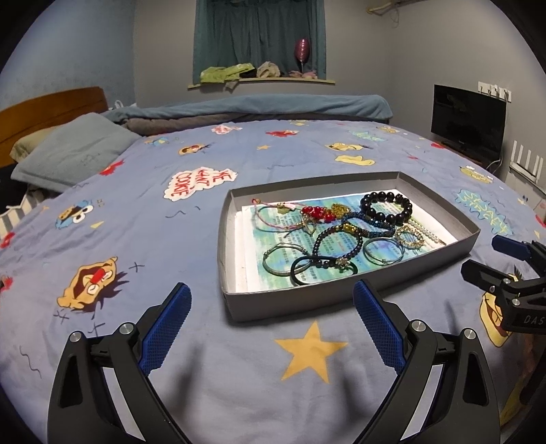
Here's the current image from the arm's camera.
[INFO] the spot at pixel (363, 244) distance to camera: 21.6 cm
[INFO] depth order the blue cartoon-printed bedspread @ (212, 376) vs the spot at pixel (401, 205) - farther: The spot at pixel (401, 205)
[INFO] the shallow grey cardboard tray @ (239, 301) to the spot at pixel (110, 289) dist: 16.2 cm
